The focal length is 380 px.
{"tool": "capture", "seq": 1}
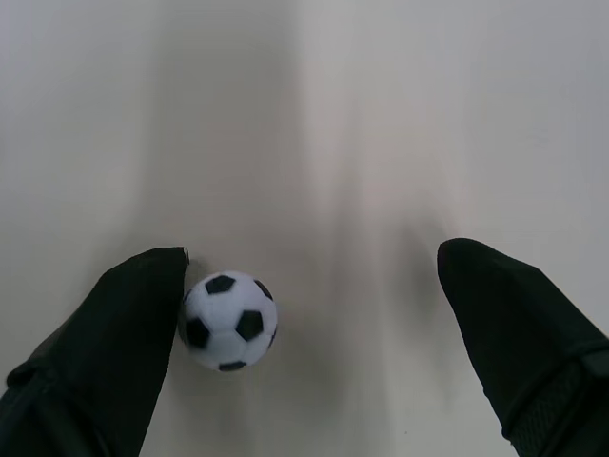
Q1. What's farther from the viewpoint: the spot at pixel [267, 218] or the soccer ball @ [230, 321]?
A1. spot at pixel [267, 218]

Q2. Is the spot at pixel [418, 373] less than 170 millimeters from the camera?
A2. Yes.

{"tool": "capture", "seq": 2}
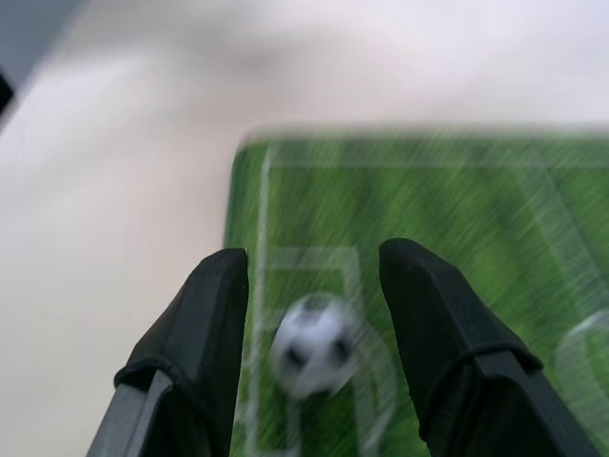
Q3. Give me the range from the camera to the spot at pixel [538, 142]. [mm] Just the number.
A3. 168

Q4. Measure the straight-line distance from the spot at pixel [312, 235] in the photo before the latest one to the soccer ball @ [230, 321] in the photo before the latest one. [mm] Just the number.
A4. 40

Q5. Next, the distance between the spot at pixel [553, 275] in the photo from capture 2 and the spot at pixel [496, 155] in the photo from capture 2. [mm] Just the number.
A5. 59

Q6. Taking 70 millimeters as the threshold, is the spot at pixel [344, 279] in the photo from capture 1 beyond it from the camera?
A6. Yes.

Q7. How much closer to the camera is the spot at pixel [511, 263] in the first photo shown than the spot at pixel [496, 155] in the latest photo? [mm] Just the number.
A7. 88

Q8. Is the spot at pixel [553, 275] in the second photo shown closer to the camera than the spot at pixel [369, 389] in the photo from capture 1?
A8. No.

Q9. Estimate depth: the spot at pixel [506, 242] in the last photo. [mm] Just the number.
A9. 139

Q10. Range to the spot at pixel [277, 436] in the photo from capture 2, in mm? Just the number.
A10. 101

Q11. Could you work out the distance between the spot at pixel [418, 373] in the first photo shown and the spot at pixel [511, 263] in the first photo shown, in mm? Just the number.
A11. 44

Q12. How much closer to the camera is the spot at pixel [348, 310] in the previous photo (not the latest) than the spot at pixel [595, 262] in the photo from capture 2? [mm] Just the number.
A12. 25

